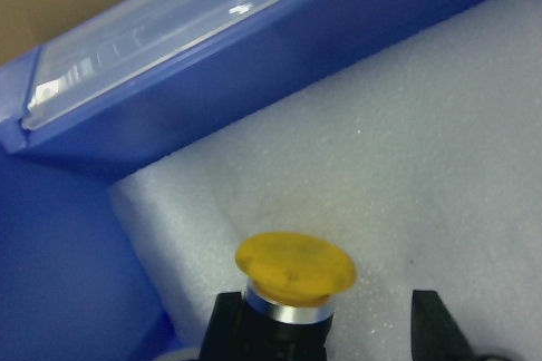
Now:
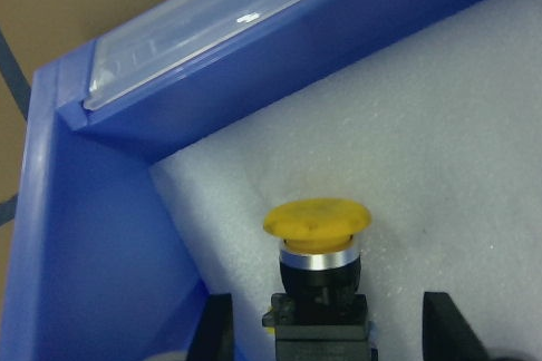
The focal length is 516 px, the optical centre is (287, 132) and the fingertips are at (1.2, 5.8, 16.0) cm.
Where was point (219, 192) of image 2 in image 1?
[184, 216]
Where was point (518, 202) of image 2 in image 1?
[515, 230]
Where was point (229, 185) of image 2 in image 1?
[195, 209]
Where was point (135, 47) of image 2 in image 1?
[86, 55]
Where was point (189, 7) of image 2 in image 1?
[150, 6]
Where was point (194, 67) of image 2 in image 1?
[150, 81]
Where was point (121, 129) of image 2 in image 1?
[67, 150]
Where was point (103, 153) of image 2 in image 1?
[47, 176]
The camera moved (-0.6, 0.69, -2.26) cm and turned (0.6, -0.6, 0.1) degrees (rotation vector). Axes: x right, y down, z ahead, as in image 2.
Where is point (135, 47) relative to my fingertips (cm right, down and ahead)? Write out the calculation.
Same point in image 1: (86, 55)
Lens distortion: small
Corrected for the turn = (86, 55) rotated by (-0.6, 0.6, -0.1) degrees = (92, 61)
Shift in x = 92 - 135 = -43 px
Pixels from centre = 92 - 287 = -195 px
Depth = (focal length * move right - pixels from centre * move ahead) / shift = (516 * (-0.6) - (-195) * (-2.26)) / (-43) = (-309.6 - 440.7) / (-43) = -750.3 / (-43) = 17.4 cm
Right of the camera = (x - centre x) * depth / focal length = (135 - 287) * 17.4 / 516 = -5.1 cm
Down from the camera = (y - centre y) * depth / focal length = (47 - 132) * 17.4 / 516 = -2.9 cm
From the fingertips = (right, down, depth) - fingertips = (-5.1, -2.9, 17.4) - (1.2, 5.8, 16.0) = (-6.3, -8.7, 1.4) cm
Between the fingers? no
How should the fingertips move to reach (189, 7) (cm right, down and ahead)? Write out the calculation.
Same point in image 1: (150, 6)
Lens distortion: small
Corrected for the turn = (150, 6) rotated by (-0.6, 0.6, -0.1) degrees = (156, 12)
Shift in x = 156 - 189 = -33 px
Pixels from centre = 156 - 287 = -131 px
Depth = (focal length * move right - pixels from centre * move ahead) / shift = (516 * (-0.6) - (-131) * (-2.26)) / (-33) = (-309.6 - 296.06) / (-33) = -605.66 / (-33) = 18.4 cm
Right of the camera = (x - centre x) * depth / focal length = (189 - 287) * 18.4 / 516 = -3.5 cm
Down from the camera = (y - centre y) * depth / focal length = (7 - 132) * 18.4 / 516 = -4.5 cm
From the fingertips = (right, down, depth) - fingertips = (-3.5, -4.5, 18.4) - (1.2, 5.8, 16.0) = (-4.7, -10.3, 2.4) cm
Between the fingers? no
